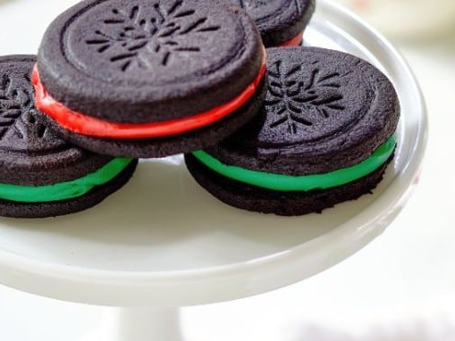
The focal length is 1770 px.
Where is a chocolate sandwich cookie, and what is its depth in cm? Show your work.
Location: (150, 71)
Edges: (33, 79), (264, 64)
Size in the image = √((264 − 33)² + (79 − 64)²) = 231 px
Actual size ≈ 5.9 cm
Depth = focal length × actual size ÷ size in the image = 1770 × 5.9 ÷ 231 = 45.2 cm
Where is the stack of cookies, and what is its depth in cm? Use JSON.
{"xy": [164, 95], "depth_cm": 44.1}
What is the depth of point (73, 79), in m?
0.449
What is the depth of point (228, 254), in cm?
45.0
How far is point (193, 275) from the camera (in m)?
0.441
